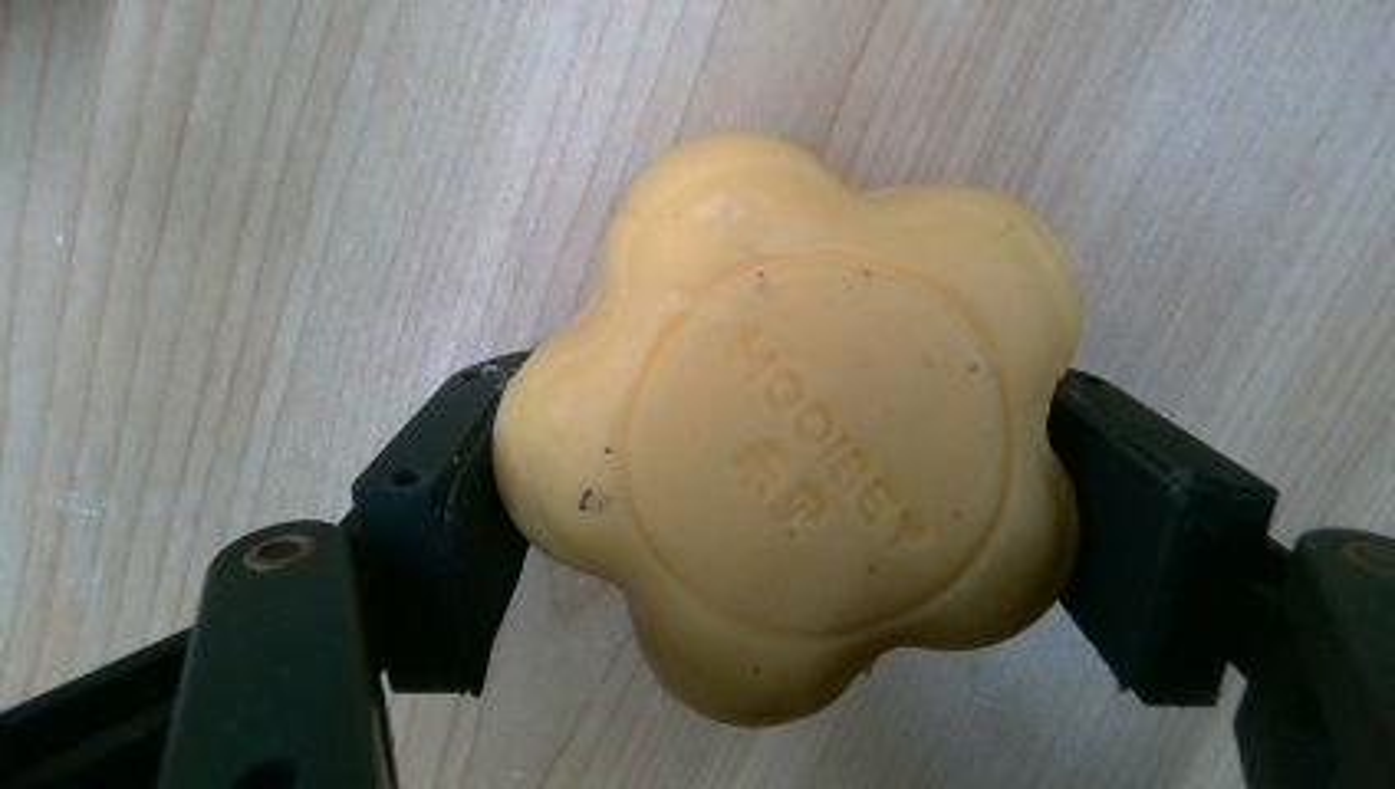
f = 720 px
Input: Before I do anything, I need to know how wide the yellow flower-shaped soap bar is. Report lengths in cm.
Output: 5.7 centimetres
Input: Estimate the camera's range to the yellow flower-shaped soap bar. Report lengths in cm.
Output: 6.3 centimetres
